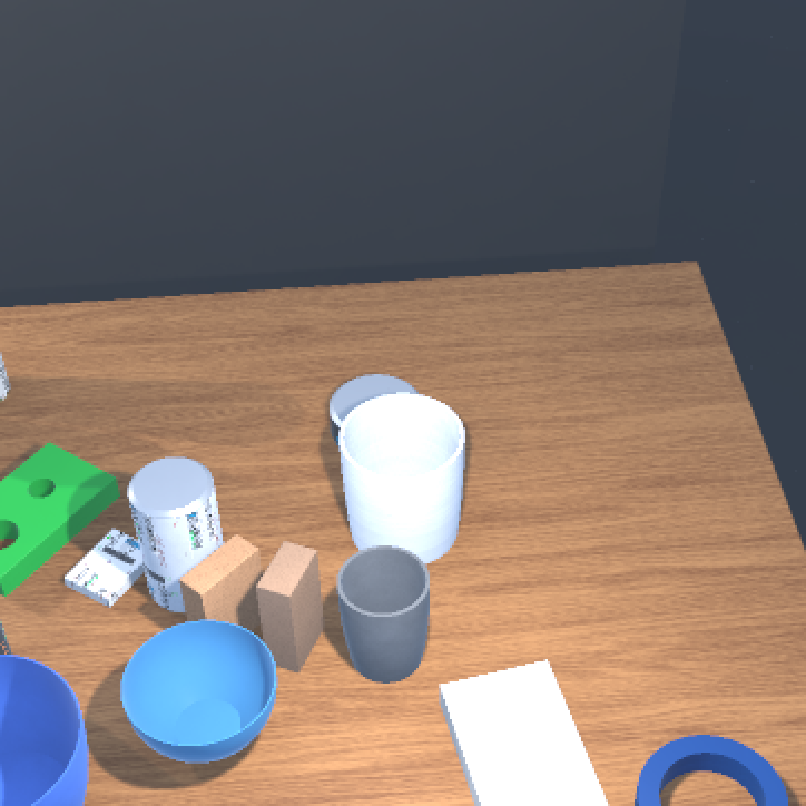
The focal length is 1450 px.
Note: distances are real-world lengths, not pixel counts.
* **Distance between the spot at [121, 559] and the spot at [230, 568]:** 149 millimetres
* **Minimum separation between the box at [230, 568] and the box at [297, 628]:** 19 millimetres
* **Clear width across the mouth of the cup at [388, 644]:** 64 millimetres
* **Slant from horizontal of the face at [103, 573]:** 0 degrees
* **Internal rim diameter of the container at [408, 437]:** 95 millimetres
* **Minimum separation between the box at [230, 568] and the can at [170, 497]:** 17 millimetres
